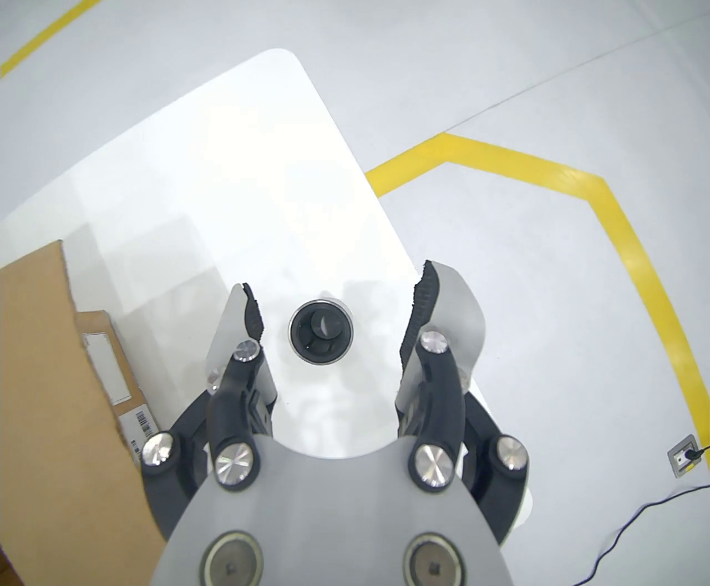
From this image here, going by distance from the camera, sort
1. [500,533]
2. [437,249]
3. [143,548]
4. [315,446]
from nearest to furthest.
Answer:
[500,533], [143,548], [315,446], [437,249]

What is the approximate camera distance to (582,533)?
29.97 inches

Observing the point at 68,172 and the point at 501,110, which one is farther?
the point at 501,110

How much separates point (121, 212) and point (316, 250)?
22.9 centimetres

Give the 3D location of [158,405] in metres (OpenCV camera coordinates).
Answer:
(-0.203, 0.134, 0.281)

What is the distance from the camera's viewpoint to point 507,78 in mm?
876

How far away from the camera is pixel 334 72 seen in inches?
36.43

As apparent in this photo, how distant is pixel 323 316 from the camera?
0.212 meters

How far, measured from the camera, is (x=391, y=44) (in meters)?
0.917

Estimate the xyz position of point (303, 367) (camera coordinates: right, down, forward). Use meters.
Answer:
(-0.044, 0.088, 0.276)

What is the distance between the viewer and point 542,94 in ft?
2.837

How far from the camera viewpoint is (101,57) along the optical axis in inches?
39.67

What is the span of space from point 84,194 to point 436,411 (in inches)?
16.69

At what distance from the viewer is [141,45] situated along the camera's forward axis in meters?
0.995

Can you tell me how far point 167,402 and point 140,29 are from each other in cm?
155.1

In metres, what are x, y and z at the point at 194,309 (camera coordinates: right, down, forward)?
(-0.162, 0.029, 0.283)

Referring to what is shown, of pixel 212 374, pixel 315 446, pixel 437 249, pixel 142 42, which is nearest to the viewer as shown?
pixel 212 374

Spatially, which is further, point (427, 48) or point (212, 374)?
point (427, 48)

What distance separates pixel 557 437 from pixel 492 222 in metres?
0.728

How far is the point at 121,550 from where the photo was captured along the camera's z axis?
118mm

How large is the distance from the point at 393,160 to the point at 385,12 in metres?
0.604

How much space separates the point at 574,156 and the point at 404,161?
59.8 centimetres

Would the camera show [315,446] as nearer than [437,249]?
Yes
